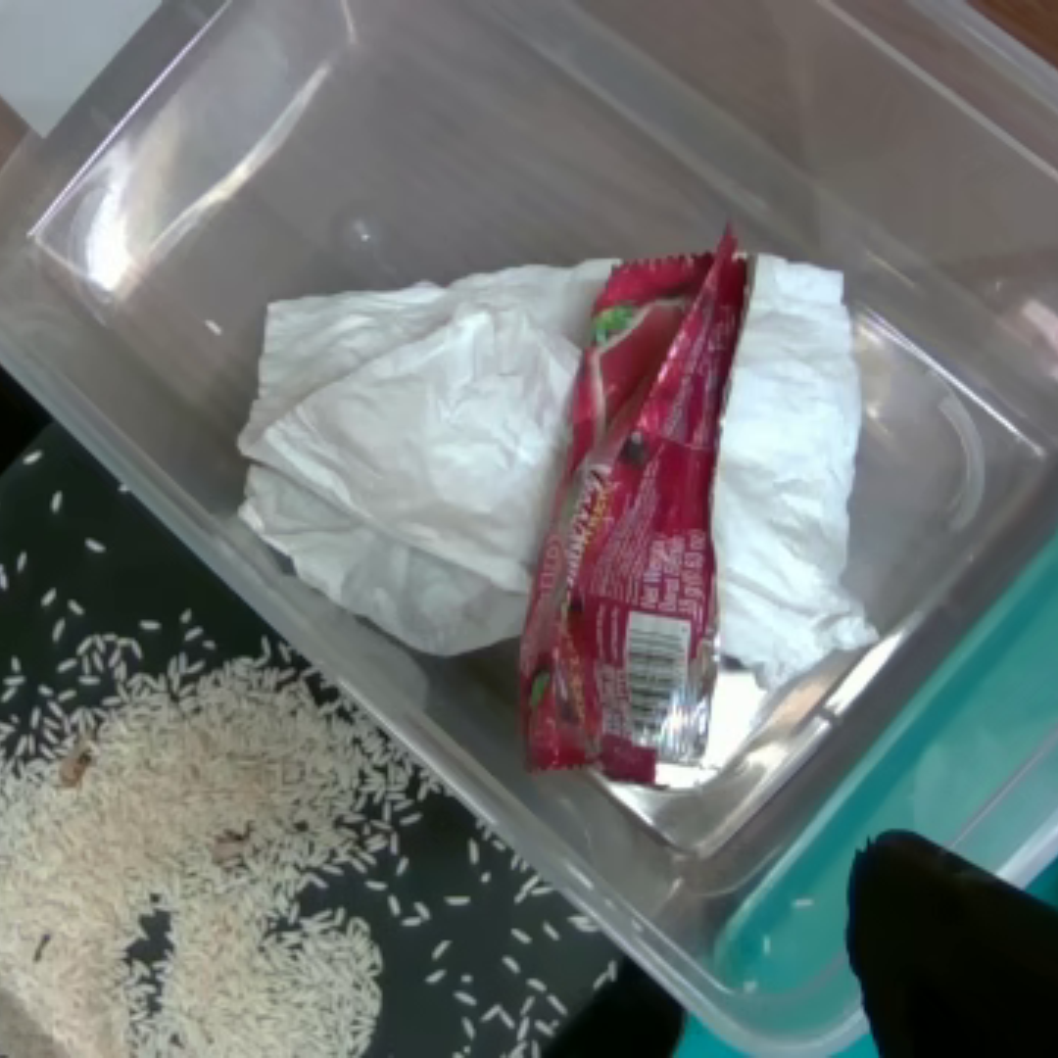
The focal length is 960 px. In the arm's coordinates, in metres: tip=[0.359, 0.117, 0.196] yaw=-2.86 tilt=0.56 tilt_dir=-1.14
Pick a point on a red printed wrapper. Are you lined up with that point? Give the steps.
Red printed wrapper: pixel (621, 606)
Going straight down, the gripper lands at: (443, 746)
Error right in the image ≈ 0.043 m
Error up in the image ≈ 0.029 m
Image right, in the arm's axes = (cos(yaw), sin(yaw)) = (cos(-2.86), sin(-2.86)) = (-0.961, -0.278)
Image up, in the arm's axes = (-sin(yaw), cos(yaw)) = (0.278, -0.961)
Move = error right × image right + error up × image up = 0.043 × (-0.961, -0.278) + 0.029 × (0.278, -0.961) = (-0.033, -0.040) m
Target = tip + move = (0.359, 0.117) + (-0.033, -0.040) = (0.326, 0.077) m
Length of the move = √((-0.033)² + (-0.040)²) = 0.052 m
Lined up (within 0.02 m)? 0.052 ≥ 0.02, so no
